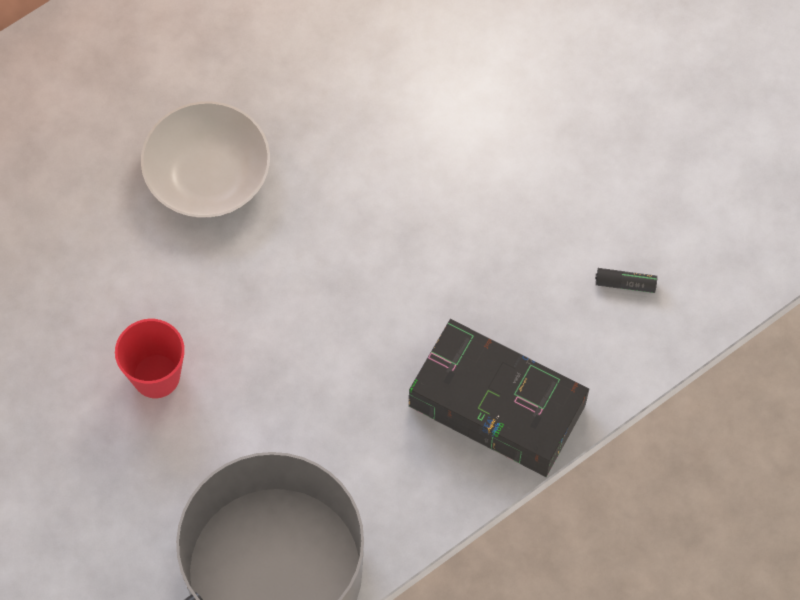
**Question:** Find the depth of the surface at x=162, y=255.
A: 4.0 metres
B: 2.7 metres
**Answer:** B

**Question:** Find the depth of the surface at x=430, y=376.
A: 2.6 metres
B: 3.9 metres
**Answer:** A

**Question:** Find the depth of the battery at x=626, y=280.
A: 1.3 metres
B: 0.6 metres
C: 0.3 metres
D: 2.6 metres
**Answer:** D

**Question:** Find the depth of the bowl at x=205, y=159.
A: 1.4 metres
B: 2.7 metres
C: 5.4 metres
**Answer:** B

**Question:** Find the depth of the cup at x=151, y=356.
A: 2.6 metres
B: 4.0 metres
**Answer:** A

